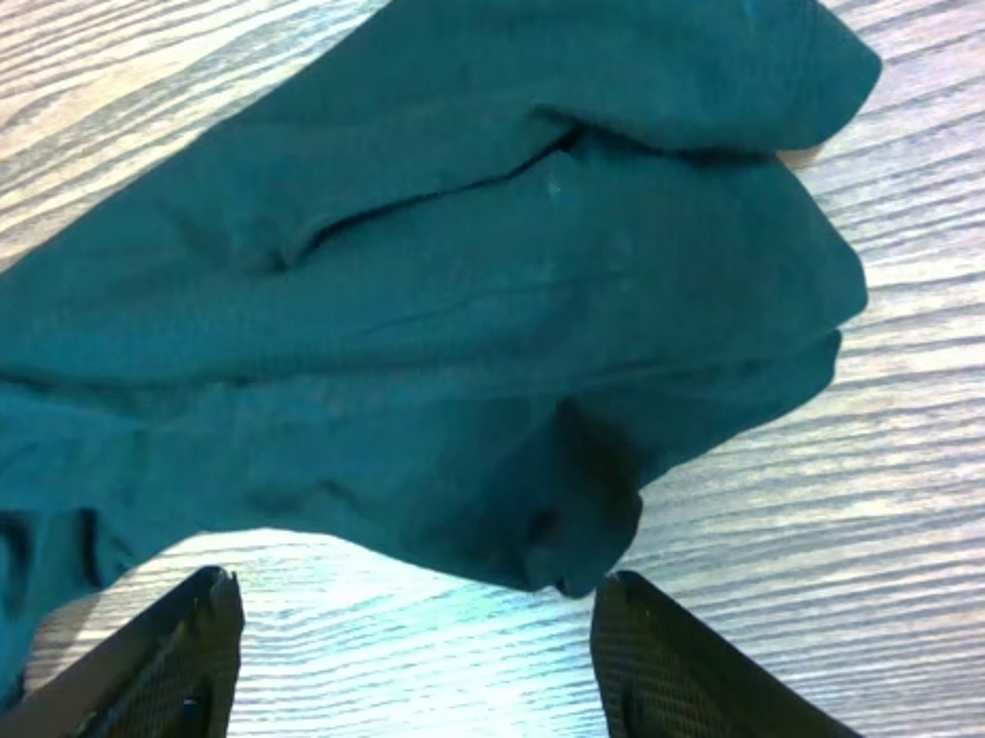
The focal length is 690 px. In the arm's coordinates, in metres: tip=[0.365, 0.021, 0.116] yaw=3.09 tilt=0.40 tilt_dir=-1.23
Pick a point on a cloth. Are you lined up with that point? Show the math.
Cloth: pixel (478, 275)
Spot straight below the gripper: (476, 447)
Gap right in the picture ≈ 0.000 m
Gap up in the picture ≈ 0.051 m
Picture right, in the arm's axes = (cos(yaw), sin(yaw)) = (cos(3.09), sin(3.09)) = (-0.999, 0.052)
Picture up, in the arm's axes = (-sin(yaw), cos(yaw)) = (-0.052, -0.999)
Move = gap right × picture right + gap up × picture up = 0.000 × (-0.999, 0.052) + 0.051 × (-0.052, -0.999) = (-0.003, -0.051) m
Goal = tip + move = (0.365, 0.021) + (-0.003, -0.051) = (0.362, -0.030) m
Length of the move = √((-0.003)² + (-0.051)²) = 0.051 m
Lined up (within 0.02 m)? 0.051 ≥ 0.02, so no
